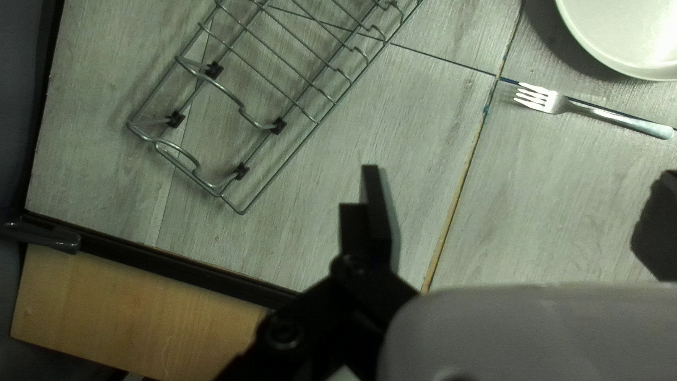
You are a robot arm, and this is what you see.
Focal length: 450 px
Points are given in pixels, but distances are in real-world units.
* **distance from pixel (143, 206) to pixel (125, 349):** 179 mm.
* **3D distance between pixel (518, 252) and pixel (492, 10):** 266 mm.
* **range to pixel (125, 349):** 541 mm.
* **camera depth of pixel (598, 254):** 514 mm.
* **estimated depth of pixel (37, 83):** 497 mm.
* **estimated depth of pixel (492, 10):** 477 mm.
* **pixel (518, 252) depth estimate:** 516 mm.
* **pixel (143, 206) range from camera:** 514 mm.
